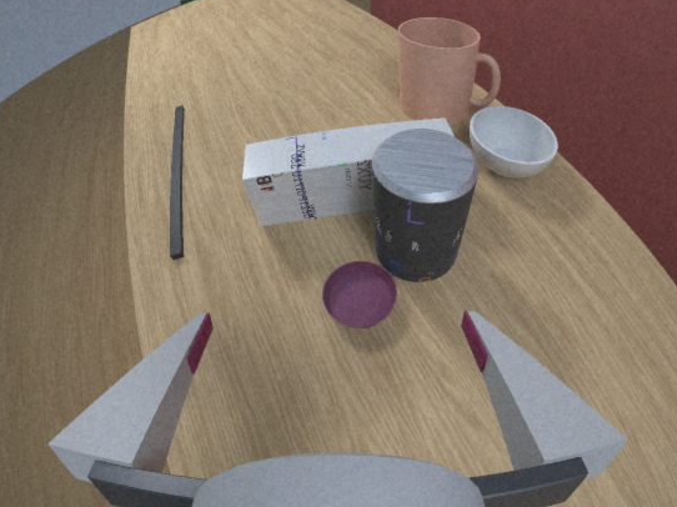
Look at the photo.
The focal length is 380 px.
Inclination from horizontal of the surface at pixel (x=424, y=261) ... 90 degrees
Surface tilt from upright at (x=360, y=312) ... 90 degrees
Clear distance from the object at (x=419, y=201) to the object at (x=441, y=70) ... 15 cm
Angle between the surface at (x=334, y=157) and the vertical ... 89 degrees
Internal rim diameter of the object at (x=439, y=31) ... 9 cm
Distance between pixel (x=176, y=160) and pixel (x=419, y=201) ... 34 cm
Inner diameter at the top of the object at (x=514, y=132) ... 9 cm
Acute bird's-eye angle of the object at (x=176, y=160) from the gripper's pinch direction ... 75 degrees
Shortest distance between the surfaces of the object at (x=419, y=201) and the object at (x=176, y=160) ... 19 cm
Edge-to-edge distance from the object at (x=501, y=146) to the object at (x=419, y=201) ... 8 cm
